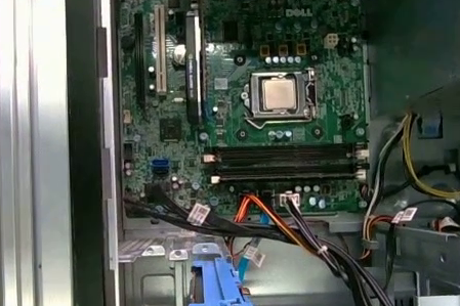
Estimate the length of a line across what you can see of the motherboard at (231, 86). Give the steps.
Actual span: about 24.4 cm
Edge pixels: (121, 89), (364, 83)
Apparent span = sqrt((364 - 121)^2 + (89 - 83)^2) = 243 px
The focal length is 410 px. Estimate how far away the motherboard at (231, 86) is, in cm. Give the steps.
Distance from the camera = focal length * actual span / apparent span = 410 * 24.4 / 243 = 41.2 cm
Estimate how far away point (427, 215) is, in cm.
39.5
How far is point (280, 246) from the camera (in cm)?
42.3
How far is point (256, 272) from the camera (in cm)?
42.3
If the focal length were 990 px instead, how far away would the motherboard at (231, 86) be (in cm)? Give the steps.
Distance from the camera = focal length * actual span / apparent span = 990 * 24.4 / 243 = 99.4 cm
